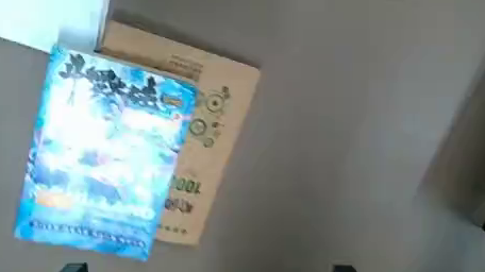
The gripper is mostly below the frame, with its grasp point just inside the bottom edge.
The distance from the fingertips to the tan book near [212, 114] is 32 cm.
